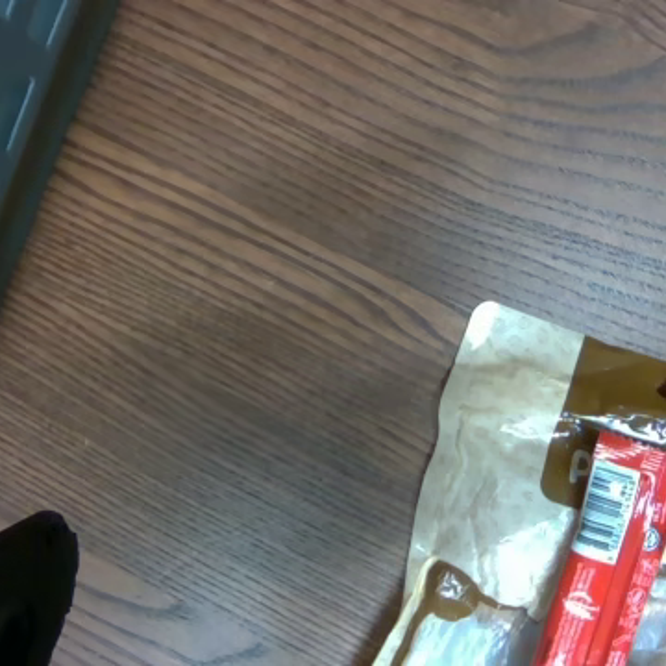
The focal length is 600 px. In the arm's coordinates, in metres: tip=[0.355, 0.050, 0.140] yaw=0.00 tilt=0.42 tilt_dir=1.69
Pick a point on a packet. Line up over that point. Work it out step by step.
Packet: pixel (548, 387)
Going straight down, the gripper lands at: (399, 404)
Offset right in the image ≈ 0.059 m
Offset up in the image ≈ 0.008 m
Image right, in the arm's axes = (cos(yaw), sin(yaw)) = (cos(0.00), sin(0.00)) = (1.000, 0.000)
Image up, in the arm's axes = (-sin(yaw), cos(yaw)) = (0.000, 1.000)
Move = offset right × image right + offset up × image up = 0.059 × (1.000, 0.000) + 0.008 × (0.000, 1.000) = (0.059, 0.008) m
Target = tip + move = (0.355, 0.050) + (0.059, 0.008) = (0.414, 0.058) m
Length of the move = √(0.059² + 0.008²) = 0.060 m
Already lined up (within 0.02 m)? 0.060 ≥ 0.02, so no
